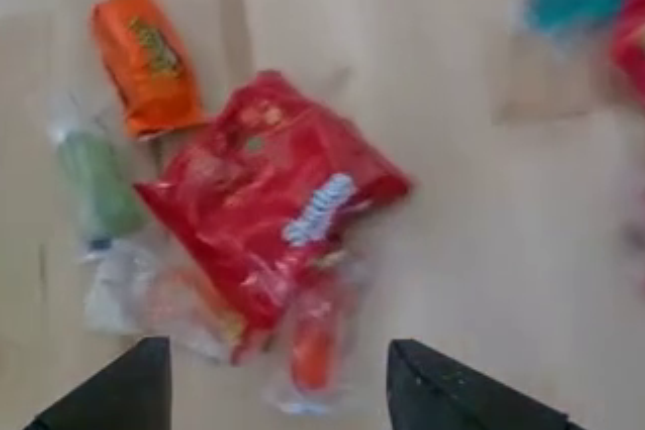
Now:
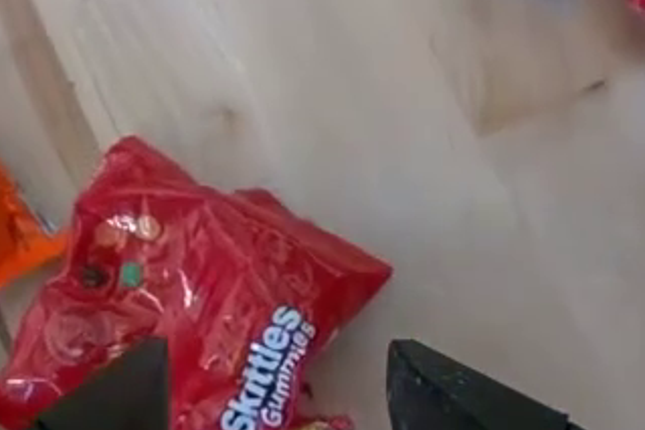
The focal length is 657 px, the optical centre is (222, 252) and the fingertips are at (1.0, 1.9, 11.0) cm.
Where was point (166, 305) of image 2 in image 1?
[271, 162]
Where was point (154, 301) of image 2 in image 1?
[264, 160]
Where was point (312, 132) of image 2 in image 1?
[392, 93]
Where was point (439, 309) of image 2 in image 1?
[441, 217]
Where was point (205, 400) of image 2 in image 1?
[277, 215]
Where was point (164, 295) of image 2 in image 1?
[271, 156]
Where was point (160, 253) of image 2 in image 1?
[275, 133]
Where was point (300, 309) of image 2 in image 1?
[352, 178]
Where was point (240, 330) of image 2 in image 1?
[311, 181]
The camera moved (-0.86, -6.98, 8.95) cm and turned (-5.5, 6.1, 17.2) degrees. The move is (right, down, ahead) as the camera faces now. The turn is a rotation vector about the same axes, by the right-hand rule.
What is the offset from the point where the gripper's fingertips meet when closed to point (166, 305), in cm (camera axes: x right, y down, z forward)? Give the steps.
In image 1: (271, 162)
Lens distortion: small
Corrected for the turn = (271, 162) rotated by (5.5, -6.1, -17.2) degrees = (163, 97)
Parallax in y = 97 - 305 = -208 px
Pixels from centre = 97 - 252 = -155 px
Depth = (focal length * move down - pixels from centre * move ahead) / parallax = (657 * (-6.98) - (-155) * 8.95) / (-208) = (-4585.86 - (-1387.25)) / (-208) = -3198.61 / (-208) = 15.4 cm
Right of the camera = (x - centre x) * depth / focal length = (166 - 222) * 15.4 / 657 = -1.3 cm
Down from the camera = (y - centre y) * depth / focal length = (305 - 252) * 15.4 / 657 = 1.2 cm
From the fingertips = (right, down, depth) - fingertips = (-1.3, 1.2, 15.4) - (1.0, 1.9, 11.0) = (-2.3, -0.7, 4.4) cm
Would closing now pinch that exact spot? no
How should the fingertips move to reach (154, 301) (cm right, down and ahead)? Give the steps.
In image 1: (264, 160)
Lens distortion: small
Corrected for the turn = (264, 160) rotated by (5.5, -6.1, -17.2) degrees = (156, 97)
Parallax in y = 97 - 301 = -204 px
Pixels from centre = 97 - 252 = -155 px
Depth = (focal length * move down - pixels from centre * move ahead) / parallax = (657 * (-6.98) - (-155) * 8.95) / (-204) = (-4585.86 - (-1387.25)) / (-204) = -3198.61 / (-204) = 15.7 cm
Right of the camera = (x - centre x) * depth / focal length = (154 - 222) * 15.7 / 657 = -1.6 cm
Down from the camera = (y - centre y) * depth / focal length = (301 - 252) * 15.7 / 657 = 1.2 cm
From the fingertips = (right, down, depth) - fingertips = (-1.6, 1.2, 15.7) - (1.0, 1.9, 11.0) = (-2.6, -0.7, 4.7) cm
Would closing now pinch that exact spot? no
